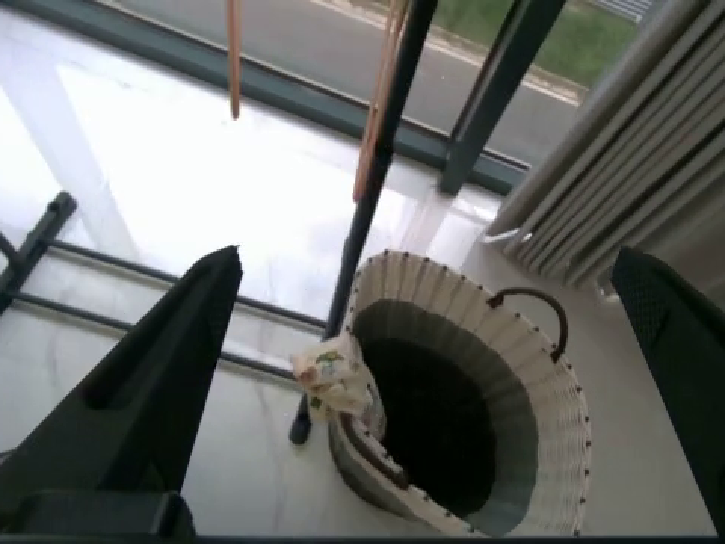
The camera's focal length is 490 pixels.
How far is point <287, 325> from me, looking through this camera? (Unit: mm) approx. 1232 millimetres
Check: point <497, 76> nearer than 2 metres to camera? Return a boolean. true
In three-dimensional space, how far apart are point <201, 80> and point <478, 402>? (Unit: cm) approx. 123.1 centimetres
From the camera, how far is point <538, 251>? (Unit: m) approx. 1.378 metres
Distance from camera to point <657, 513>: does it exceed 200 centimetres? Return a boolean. false
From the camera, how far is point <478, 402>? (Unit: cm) approx. 105.2 centimetres
